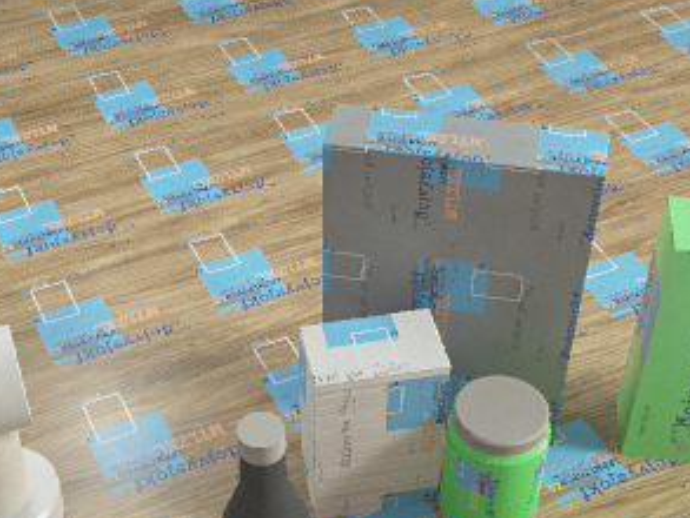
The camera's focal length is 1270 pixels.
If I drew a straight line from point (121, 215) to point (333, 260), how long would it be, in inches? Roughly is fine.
~15 inches
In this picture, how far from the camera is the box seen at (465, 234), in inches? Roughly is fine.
~37 inches
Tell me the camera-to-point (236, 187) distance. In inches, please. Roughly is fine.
~53 inches
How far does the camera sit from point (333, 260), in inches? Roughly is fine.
~39 inches
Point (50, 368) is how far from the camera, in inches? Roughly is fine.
~45 inches
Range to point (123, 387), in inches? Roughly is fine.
~44 inches
